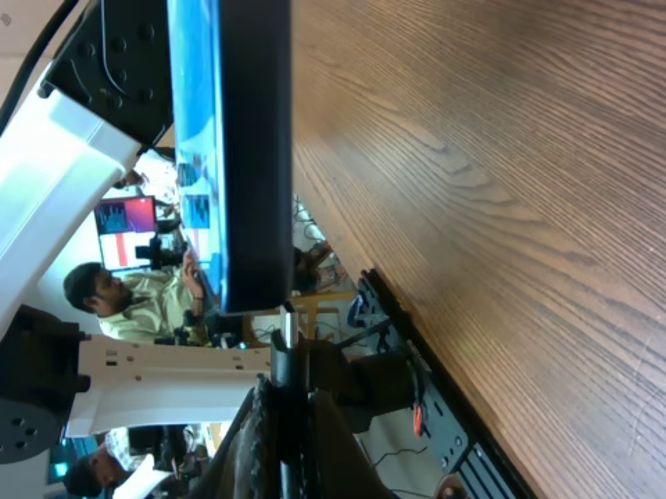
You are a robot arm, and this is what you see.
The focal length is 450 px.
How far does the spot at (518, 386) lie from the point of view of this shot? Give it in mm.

About 397 mm

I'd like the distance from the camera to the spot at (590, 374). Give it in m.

About 0.333 m

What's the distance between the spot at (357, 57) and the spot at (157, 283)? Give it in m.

About 2.110 m

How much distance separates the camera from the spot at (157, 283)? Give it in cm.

About 240.2 cm

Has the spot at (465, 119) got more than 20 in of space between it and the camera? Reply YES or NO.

NO

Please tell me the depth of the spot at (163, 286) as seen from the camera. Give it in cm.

About 235.9 cm

